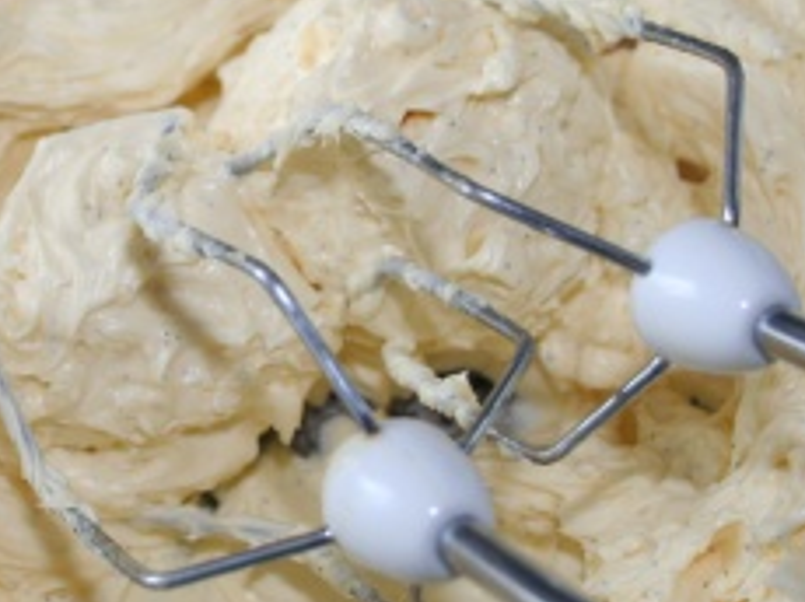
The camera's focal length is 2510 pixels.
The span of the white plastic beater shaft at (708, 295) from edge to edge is 17mm.
